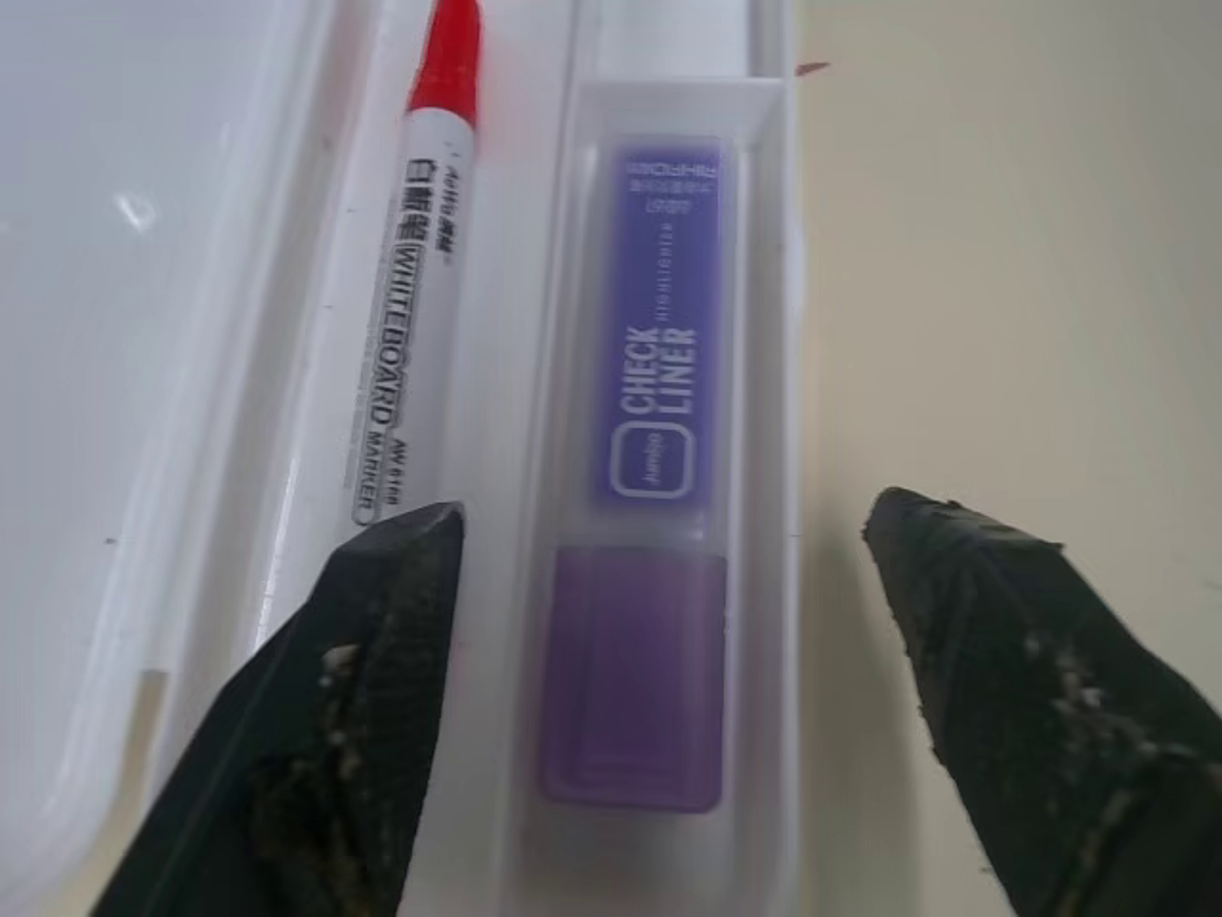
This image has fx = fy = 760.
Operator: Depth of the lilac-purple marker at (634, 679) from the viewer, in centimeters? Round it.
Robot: Its depth is about 11 cm.
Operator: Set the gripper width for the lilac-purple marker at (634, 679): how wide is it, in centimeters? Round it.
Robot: About 2 cm across.
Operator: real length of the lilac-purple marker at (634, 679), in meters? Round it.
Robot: I'd guess 0.11 m.
